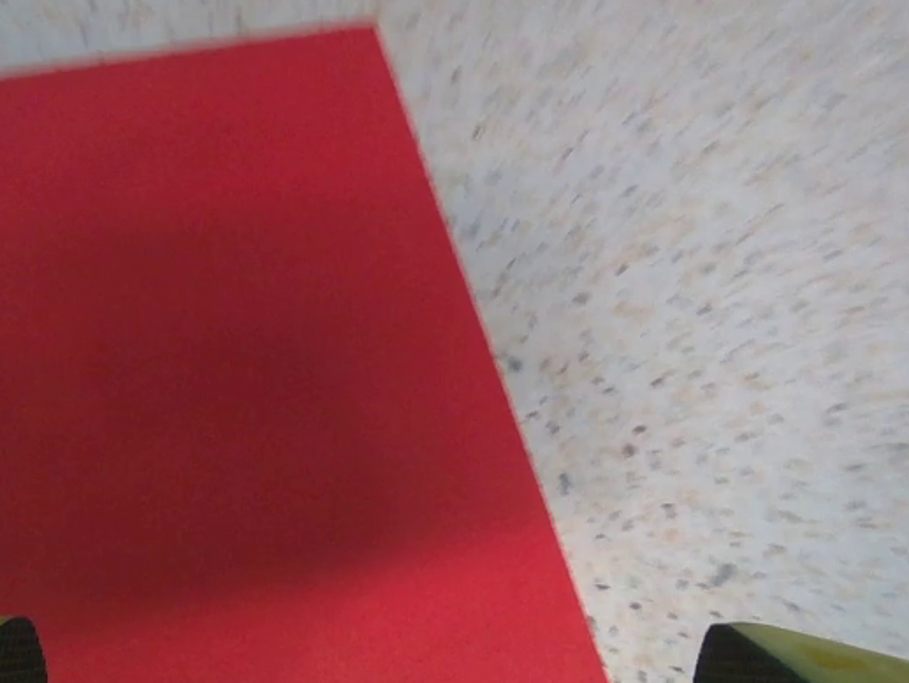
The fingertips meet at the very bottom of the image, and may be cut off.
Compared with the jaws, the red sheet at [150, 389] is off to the left.
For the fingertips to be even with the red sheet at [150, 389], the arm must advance 7.6cm.
